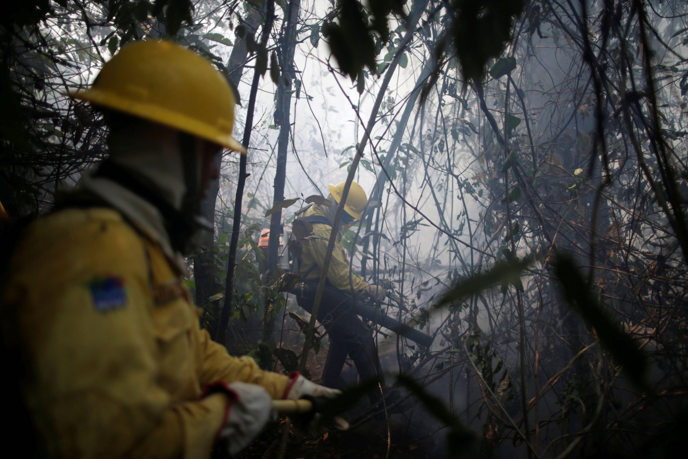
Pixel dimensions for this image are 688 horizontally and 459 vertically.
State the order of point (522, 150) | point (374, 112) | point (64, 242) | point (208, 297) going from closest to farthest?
point (64, 242) < point (374, 112) < point (208, 297) < point (522, 150)

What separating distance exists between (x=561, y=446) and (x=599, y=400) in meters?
1.44

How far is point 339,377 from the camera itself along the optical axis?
3.54 m

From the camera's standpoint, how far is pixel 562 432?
242 cm

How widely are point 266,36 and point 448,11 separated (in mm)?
981

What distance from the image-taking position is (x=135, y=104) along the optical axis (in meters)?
0.83

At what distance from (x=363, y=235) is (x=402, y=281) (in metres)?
2.87

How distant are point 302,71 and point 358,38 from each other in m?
1.54

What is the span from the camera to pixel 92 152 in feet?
7.94

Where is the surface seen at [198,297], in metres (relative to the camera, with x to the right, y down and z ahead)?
(-1.34, 0.63, 3.12)

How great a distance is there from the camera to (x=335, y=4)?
7.73 ft

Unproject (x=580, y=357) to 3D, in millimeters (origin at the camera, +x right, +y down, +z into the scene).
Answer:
(1884, 1016, 2699)

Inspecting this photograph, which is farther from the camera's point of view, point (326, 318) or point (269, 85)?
point (269, 85)

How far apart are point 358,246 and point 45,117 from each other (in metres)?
4.28

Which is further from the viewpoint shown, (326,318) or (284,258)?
(284,258)

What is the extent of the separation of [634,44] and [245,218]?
629 centimetres

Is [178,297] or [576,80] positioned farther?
[576,80]

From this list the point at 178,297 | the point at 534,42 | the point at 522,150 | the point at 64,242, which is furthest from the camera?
the point at 534,42

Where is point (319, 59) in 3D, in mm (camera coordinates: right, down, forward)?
(-155, -1070, 2139)

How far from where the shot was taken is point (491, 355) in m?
2.08

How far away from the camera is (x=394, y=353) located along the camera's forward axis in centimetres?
480

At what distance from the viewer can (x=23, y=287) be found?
61 cm

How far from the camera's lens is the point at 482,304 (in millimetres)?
5570
